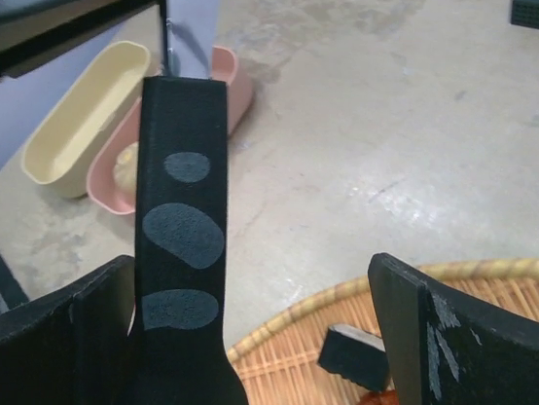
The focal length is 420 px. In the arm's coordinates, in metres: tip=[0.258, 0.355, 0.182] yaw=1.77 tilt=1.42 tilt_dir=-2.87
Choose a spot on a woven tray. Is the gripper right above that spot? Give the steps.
Woven tray: at (301, 397)
Where the gripper would land: (253, 276)
Gap right in the image ≈ -0.041 m (as if seen from straight overhead; perspective puts the point's pixel right of the landing spot)
Gap up in the image ≈ -0.014 m
Image right, in the arm's axes = (cos(yaw), sin(yaw)) = (cos(1.77), sin(1.77)) = (-0.198, 0.980)
Image up, in the arm's axes = (-sin(yaw), cos(yaw)) = (-0.980, -0.198)
Move = gap right × image right + gap up × image up = -0.041 × (-0.198, 0.980) + (-0.014) × (-0.980, -0.198) = (0.022, -0.037) m
New position = tip + move = (0.258, 0.355) + (0.022, -0.037) = (0.280, 0.318) m
Length of the move = √(0.022² + (-0.037)²) = 0.043 m
Lined up (within 0.02 m)? 0.043 ≥ 0.02, so no
